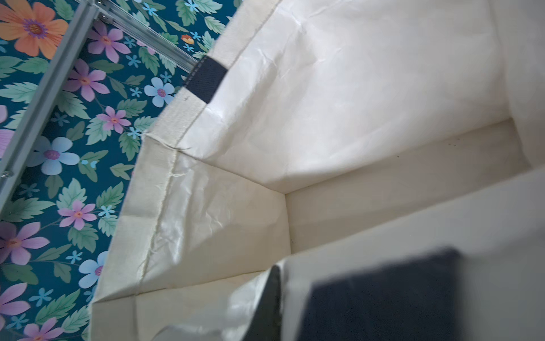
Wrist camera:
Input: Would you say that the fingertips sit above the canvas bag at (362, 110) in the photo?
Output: No.
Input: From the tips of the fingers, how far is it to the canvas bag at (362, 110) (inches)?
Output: About 6.8 inches.
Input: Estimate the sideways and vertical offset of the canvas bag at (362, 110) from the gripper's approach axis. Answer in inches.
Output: 3.3 inches right / 1.8 inches up.
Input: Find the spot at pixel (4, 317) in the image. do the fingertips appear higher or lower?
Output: Higher.
